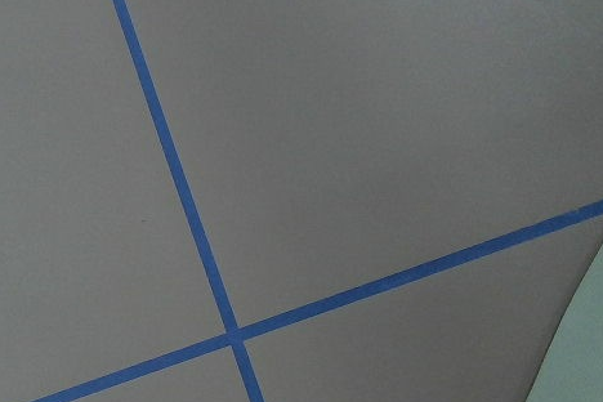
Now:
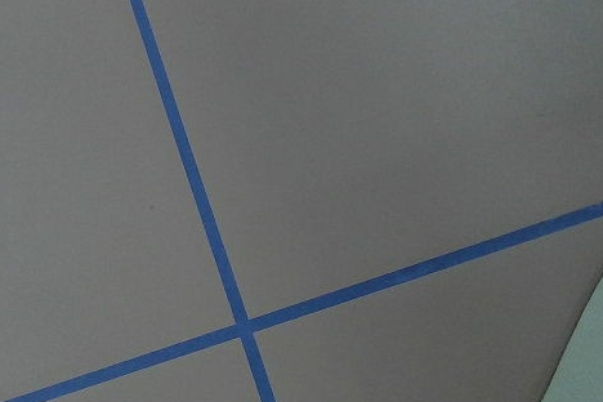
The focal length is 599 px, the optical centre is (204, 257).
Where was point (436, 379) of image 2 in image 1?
[421, 383]
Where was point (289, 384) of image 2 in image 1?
[279, 390]
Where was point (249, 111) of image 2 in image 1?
[236, 126]
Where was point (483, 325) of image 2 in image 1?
[466, 329]
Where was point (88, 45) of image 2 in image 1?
[80, 65]
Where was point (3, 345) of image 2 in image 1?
[1, 358]
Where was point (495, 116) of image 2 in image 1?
[474, 126]
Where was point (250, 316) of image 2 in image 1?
[240, 325]
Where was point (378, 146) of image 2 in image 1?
[361, 157]
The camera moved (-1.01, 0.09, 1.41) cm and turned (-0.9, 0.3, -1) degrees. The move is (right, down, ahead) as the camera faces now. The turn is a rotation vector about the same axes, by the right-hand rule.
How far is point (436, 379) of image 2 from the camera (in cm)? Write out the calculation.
In image 1: (421, 383)
Lens distortion: small
With the camera's turn undone = (421, 383) rotated by (0.9, -0.3, 1) degrees = (415, 377)
Shift in x = 415 − 436 = -21 px
Pixels from centre = 415 − 204 = 211 px
Depth = (focal length × move right − pixels from centre × move ahead) / shift = (599 × (-1.01) − 211 × 1.41) / (-21) = (-604.99 − 297.51) / (-21) = -902.5 / (-21) = 43.0 cm
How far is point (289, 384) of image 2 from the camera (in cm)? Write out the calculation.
In image 1: (279, 390)
Lens distortion: small
With the camera's turn undone = (279, 390) rotated by (0.9, -0.3, 1) degrees = (273, 381)
Shift in x = 273 − 289 = -16 px
Pixels from centre = 273 − 204 = 69 px
Depth = (focal length × move right − pixels from centre × move ahead) / shift = (599 × (-1.01) − 69 × 1.41) / (-16) = (-604.99 − 97.29) / (-16) = -702.28 / (-16) = 43.9 cm
